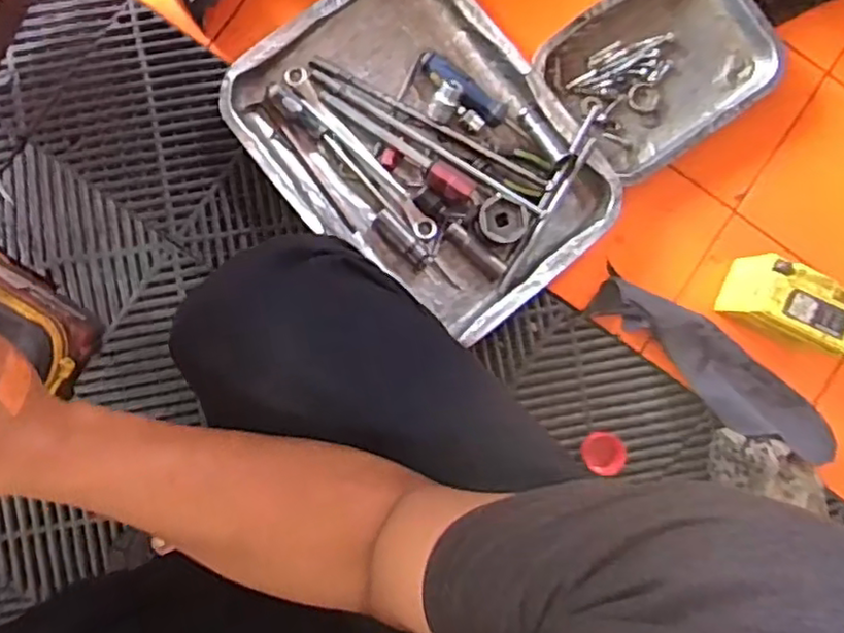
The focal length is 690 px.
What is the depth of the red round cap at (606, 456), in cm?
77.4
